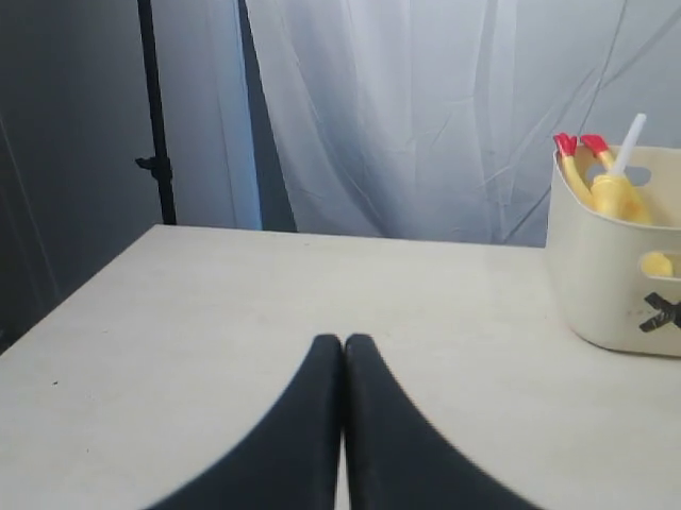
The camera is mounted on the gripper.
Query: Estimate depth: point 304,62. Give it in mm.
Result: 876mm
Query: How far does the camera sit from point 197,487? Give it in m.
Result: 0.062m
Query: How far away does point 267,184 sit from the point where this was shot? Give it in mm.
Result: 1112mm
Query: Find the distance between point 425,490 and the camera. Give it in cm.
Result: 6.2cm
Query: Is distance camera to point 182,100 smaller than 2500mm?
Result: Yes
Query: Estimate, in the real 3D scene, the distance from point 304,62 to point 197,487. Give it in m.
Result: 0.873m
